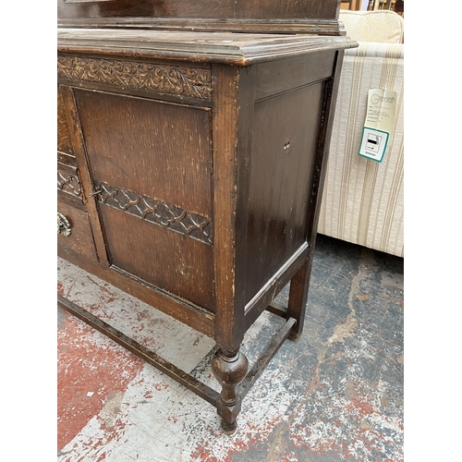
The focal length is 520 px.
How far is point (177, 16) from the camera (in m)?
1.415
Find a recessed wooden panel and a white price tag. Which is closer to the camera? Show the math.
Recessed wooden panel: at (281, 180), depth ≈ 129.9 cm
White price tag: at (378, 123), depth ≈ 180.8 cm
Compare the depths: 129.9 < 180.8
Answer: recessed wooden panel
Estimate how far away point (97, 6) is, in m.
1.571
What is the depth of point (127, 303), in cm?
200.1
